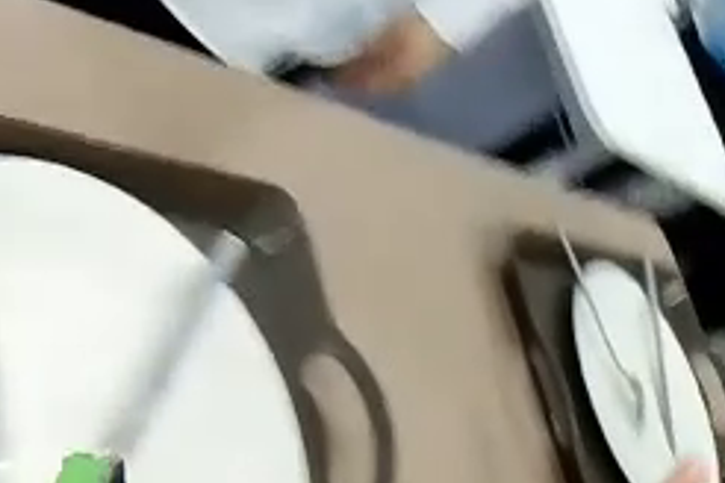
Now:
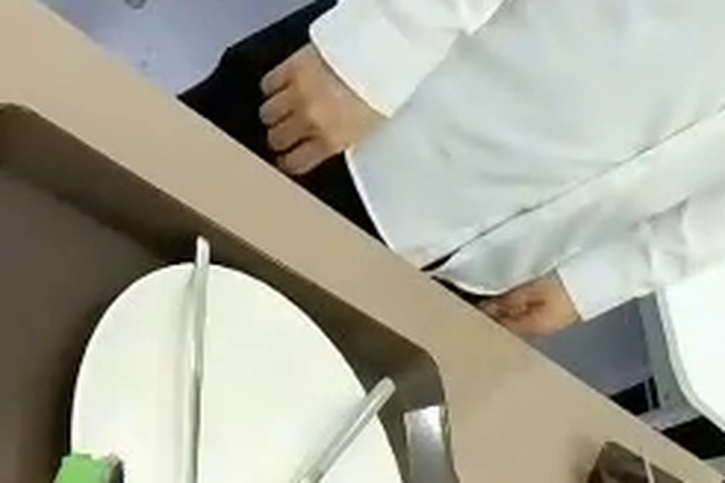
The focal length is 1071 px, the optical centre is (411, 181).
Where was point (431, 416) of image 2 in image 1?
[294, 263]
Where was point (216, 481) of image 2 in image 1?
[30, 426]
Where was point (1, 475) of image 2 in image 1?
out of view
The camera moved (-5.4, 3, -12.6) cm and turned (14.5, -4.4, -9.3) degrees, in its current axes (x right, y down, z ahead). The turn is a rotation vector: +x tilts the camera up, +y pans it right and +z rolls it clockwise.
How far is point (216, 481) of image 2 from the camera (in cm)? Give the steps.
Match in image 1: (30, 426)
Lens distortion: too large to triangulate
Depth: about 53.1 cm
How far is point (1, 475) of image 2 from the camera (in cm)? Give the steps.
Match in image 1: out of view, so can't triangulate
Depth: about 43.0 cm
